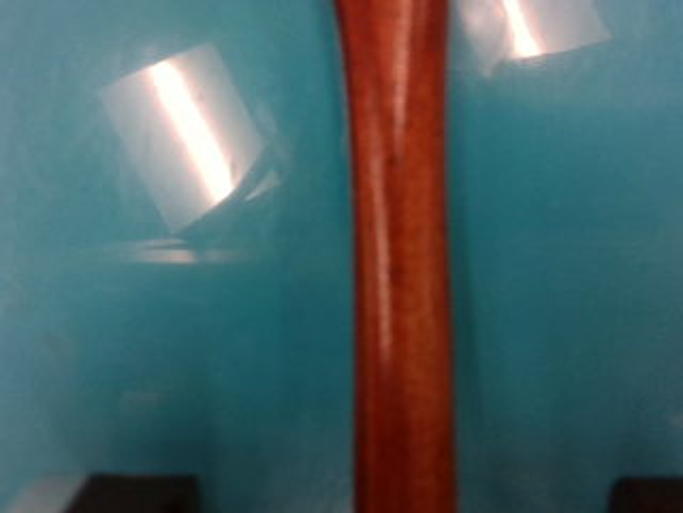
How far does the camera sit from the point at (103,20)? approximately 9.7 cm
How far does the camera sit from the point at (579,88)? approximately 9.6 cm
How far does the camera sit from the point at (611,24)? approximately 9.5 cm
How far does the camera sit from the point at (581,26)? approximately 9.5 cm
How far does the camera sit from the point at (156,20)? approximately 9.7 cm
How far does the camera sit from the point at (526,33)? approximately 9.5 cm
